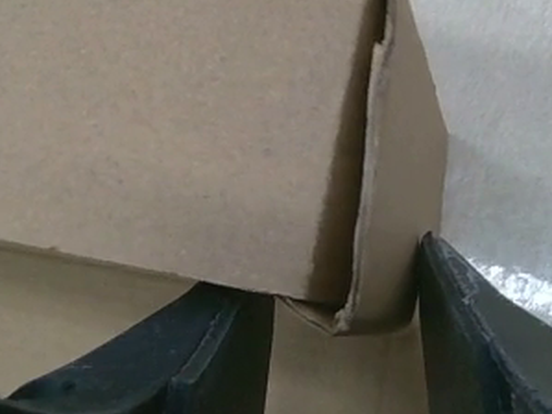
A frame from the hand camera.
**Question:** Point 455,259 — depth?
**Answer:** 127 millimeters.

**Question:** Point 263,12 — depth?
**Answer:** 104 millimeters.

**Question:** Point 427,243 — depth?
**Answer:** 140 millimeters.

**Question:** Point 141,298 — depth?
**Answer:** 200 millimeters.

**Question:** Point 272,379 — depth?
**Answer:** 185 millimeters.

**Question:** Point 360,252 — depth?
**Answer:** 103 millimeters.

